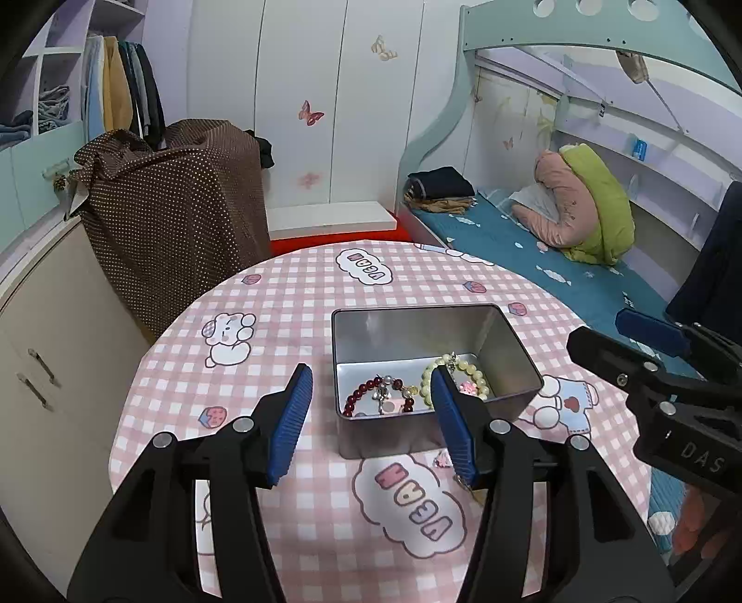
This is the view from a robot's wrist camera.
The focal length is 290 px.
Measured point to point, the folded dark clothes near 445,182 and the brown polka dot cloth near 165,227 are 48 inches apart.
